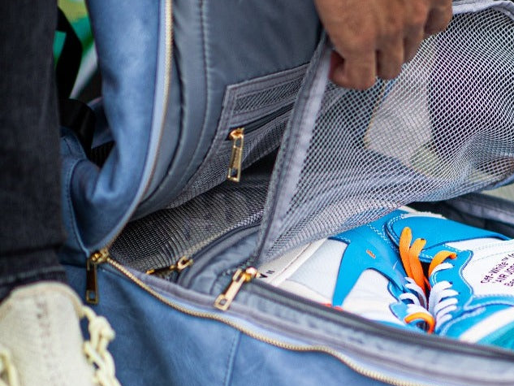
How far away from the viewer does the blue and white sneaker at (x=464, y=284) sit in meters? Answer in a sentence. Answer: The camera is 1.054 meters from the blue and white sneaker at (x=464, y=284).
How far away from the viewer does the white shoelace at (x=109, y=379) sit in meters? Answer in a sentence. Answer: It's roughly 0.958 meters from the lens.
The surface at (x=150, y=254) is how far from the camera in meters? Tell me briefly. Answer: Approximately 1.032 meters.
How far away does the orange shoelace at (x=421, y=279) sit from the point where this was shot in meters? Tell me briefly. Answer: Maybe 1.091 meters.
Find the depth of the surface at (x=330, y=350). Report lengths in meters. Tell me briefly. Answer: Close to 0.975 meters.
